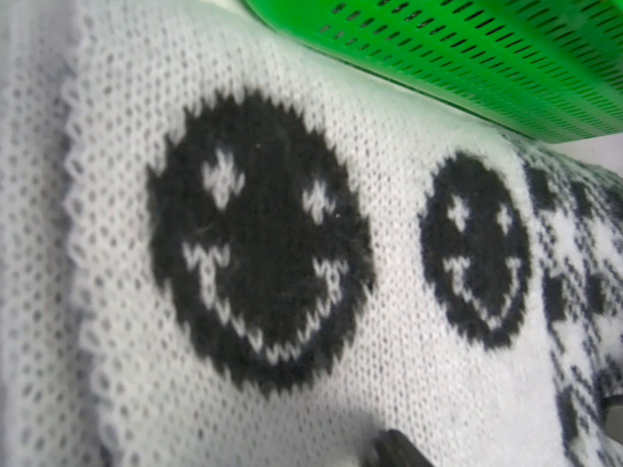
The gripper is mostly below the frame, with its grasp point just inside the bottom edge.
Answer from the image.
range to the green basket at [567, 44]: 13.9 centimetres
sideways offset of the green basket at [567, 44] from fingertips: 12.4 centimetres right
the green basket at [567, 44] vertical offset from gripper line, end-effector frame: 9.6 centimetres up
